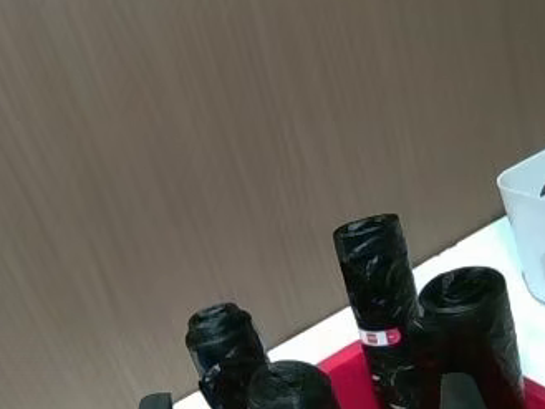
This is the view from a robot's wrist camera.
<question>what depth is the spot at pixel 332,91 at
(A) 0.61 m
(B) 1.02 m
(C) 1.68 m</question>
<answer>(A) 0.61 m</answer>
<question>How far does the camera sit from the spot at pixel 255,348?
(A) 0.28 m
(B) 0.55 m
(C) 0.39 m
(D) 0.20 m</question>
<answer>(C) 0.39 m</answer>
<question>Let me know the depth of the spot at pixel 77,356.
(A) 0.55 m
(B) 0.30 m</question>
<answer>(A) 0.55 m</answer>
<question>I'm trying to tell which is farther from the camera, the spot at pixel 530,207 or the spot at pixel 249,283.
(A) the spot at pixel 249,283
(B) the spot at pixel 530,207</question>
<answer>(A) the spot at pixel 249,283</answer>
<question>What's the depth to the spot at pixel 439,128?
(A) 0.19 m
(B) 0.68 m
(C) 0.36 m
(D) 0.10 m</question>
<answer>(B) 0.68 m</answer>
<question>In this picture, how far from the camera is the spot at pixel 260,113?
(A) 0.14 m
(B) 1.18 m
(C) 0.59 m
(D) 0.29 m</question>
<answer>(C) 0.59 m</answer>
